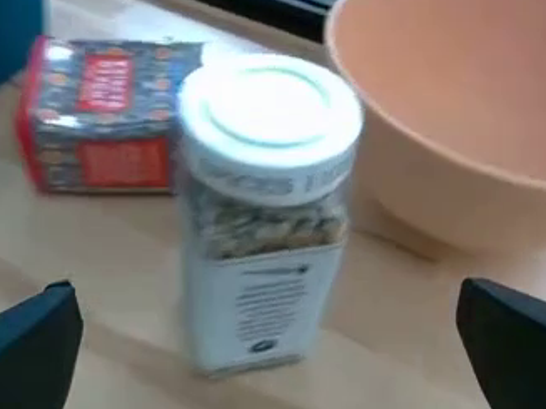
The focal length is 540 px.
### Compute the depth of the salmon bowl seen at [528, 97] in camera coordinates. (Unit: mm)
274 mm

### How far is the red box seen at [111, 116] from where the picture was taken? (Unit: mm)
223 mm

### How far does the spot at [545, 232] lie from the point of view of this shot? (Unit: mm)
196 mm

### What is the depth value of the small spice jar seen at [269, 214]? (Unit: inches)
5.2 in

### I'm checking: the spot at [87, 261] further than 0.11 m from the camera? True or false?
true

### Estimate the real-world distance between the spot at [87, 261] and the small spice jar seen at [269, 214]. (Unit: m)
0.122 m

